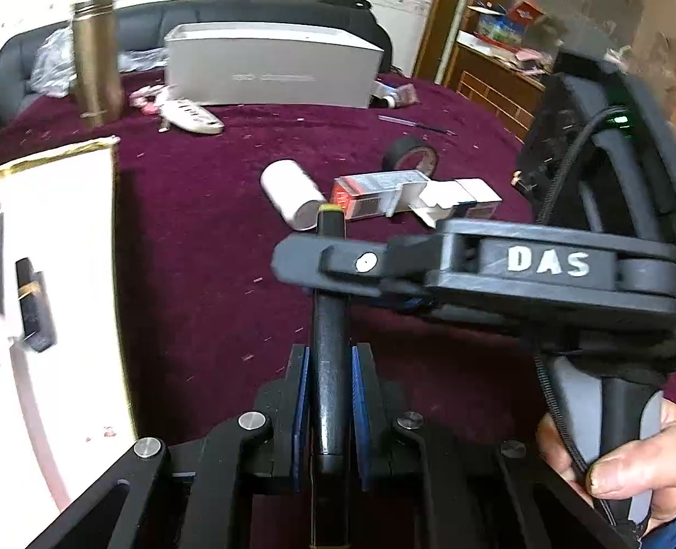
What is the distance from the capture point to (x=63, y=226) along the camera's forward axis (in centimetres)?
20.7

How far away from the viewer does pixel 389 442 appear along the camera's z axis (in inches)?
2.93

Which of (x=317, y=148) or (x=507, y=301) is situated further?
(x=317, y=148)

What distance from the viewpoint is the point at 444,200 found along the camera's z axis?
0.896 feet

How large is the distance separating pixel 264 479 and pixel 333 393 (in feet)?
0.14

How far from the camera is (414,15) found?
4.718ft

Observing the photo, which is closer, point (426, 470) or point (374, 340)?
point (426, 470)

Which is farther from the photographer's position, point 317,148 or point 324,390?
point 317,148

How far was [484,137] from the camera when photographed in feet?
1.65

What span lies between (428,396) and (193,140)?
337 mm

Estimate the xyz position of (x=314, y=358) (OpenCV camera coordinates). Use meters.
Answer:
(-0.008, 0.030, 0.118)

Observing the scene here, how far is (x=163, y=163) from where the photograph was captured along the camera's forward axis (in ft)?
0.96

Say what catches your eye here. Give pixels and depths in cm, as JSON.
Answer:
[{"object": "long grey box", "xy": [270, 67], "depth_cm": 37.2}, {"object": "white remote", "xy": [192, 117], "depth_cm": 32.6}, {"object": "gold flask", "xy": [95, 61], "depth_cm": 27.0}, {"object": "white bottle", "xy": [290, 193], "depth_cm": 24.8}, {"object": "gold-rimmed white tray", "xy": [65, 161], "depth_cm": 23.3}, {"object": "black marker", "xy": [329, 338], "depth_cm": 11.9}]

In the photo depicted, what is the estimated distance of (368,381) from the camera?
0.10 m

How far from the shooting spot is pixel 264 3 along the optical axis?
1.09m

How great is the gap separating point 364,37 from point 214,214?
1.46 m

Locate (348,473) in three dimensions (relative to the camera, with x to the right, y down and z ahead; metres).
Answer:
(0.004, 0.062, 0.094)
